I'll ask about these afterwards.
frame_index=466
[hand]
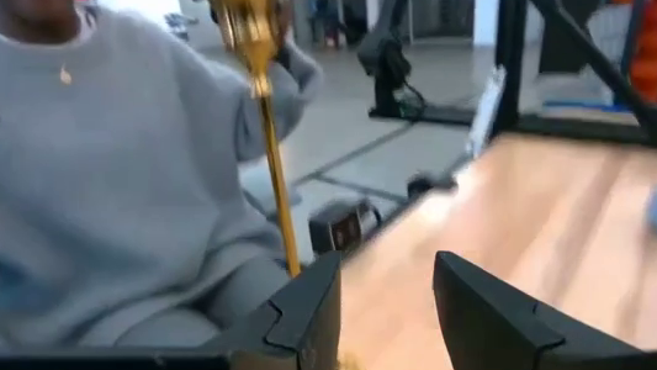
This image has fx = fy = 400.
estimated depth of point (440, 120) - 0.753 metres
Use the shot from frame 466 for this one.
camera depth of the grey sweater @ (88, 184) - 0.520 metres
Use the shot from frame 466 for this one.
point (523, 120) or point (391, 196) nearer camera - point (523, 120)
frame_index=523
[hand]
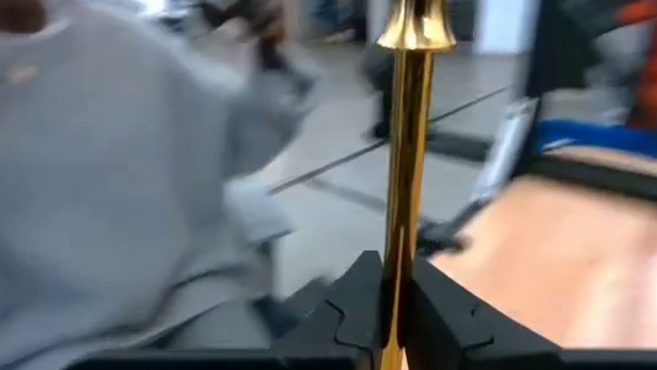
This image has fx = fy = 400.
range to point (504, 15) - 4.483 metres
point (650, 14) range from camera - 1.972 metres
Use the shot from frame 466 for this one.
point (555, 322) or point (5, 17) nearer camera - point (555, 322)
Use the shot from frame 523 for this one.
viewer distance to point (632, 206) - 0.490 metres
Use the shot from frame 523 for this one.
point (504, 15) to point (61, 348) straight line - 5.087 metres
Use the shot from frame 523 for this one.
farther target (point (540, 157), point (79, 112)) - point (540, 157)
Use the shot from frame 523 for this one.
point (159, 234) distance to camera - 0.538 metres
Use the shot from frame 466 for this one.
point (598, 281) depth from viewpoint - 0.320 metres
